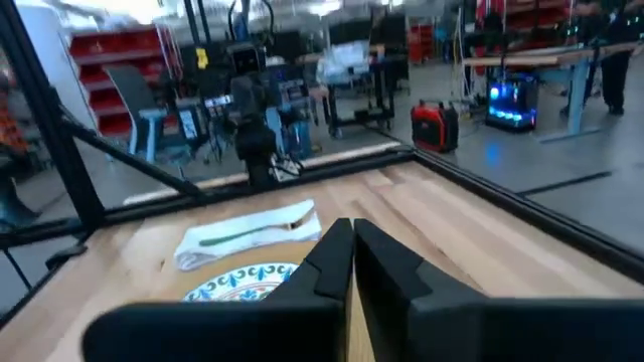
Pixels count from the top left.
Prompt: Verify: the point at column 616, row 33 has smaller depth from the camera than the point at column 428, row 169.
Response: No.

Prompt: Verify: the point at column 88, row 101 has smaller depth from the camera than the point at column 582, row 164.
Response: No.

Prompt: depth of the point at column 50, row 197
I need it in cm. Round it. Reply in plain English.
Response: Somewhere near 311 cm.

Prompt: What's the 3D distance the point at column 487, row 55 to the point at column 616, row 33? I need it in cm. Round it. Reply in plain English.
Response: Roughly 111 cm in a straight line.

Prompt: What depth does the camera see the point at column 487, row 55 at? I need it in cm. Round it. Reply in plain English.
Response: It's 343 cm away.

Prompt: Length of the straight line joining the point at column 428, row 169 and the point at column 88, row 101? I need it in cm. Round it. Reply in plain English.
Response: My estimate is 396 cm.

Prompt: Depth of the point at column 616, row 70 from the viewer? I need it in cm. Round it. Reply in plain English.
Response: It's about 318 cm away.

